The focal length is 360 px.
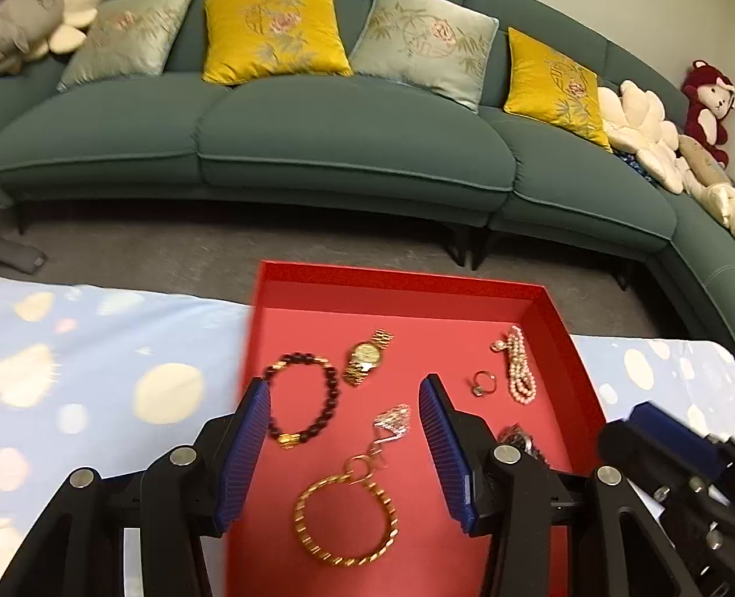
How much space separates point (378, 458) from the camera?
0.705 ft

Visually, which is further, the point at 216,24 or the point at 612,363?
the point at 216,24

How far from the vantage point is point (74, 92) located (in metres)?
0.658

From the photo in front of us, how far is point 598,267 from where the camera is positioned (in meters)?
1.185

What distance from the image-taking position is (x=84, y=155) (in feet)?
1.906

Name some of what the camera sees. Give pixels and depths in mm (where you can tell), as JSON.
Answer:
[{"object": "ring", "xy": [483, 383]}, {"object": "cloth-covered table", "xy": [53, 371], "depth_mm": 193}, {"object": "seemingly linked silver charm", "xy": [392, 420], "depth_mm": 234}]

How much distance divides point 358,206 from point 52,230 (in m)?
0.992

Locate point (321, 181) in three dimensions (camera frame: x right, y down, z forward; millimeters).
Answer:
(-93, -240, 710)

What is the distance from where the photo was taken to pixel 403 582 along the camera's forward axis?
0.522ft

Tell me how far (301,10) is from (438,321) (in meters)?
1.039

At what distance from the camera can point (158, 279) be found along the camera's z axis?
0.780 meters

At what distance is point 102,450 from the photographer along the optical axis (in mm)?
172

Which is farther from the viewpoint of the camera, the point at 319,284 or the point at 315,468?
the point at 319,284

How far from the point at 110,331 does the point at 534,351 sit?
35.8 centimetres

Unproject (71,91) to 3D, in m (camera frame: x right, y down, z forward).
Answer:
(-0.883, -0.635, 0.674)

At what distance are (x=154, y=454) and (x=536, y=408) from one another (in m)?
0.282

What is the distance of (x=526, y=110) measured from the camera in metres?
0.957
